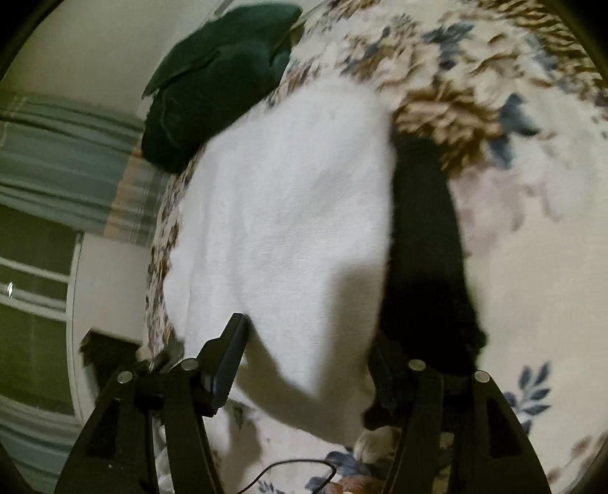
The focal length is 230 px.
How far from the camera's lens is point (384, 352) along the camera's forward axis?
0.271 feet

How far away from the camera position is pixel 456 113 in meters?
0.17

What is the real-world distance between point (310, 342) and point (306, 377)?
0.02 m

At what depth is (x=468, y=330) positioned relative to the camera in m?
0.14

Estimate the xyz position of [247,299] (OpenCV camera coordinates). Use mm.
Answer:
(-30, 24, 129)

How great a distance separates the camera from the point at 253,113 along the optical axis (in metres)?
0.56

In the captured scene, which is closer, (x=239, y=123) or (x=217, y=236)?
(x=217, y=236)

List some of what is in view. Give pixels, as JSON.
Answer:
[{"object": "black garment", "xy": [429, 247]}]

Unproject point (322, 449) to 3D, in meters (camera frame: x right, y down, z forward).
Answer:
(0.026, 0.228, 0.208)

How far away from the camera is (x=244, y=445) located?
307 mm

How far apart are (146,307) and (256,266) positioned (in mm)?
1195

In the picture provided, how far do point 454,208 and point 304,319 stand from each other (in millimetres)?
164

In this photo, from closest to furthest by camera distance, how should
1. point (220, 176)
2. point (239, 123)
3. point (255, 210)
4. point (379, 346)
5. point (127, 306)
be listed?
point (379, 346) < point (255, 210) < point (220, 176) < point (239, 123) < point (127, 306)

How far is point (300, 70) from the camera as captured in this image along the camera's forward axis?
443 millimetres

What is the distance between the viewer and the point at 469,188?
0.530 feet

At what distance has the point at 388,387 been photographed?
0.07 metres

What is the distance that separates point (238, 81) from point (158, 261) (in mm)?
800

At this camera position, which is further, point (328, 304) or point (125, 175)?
point (125, 175)
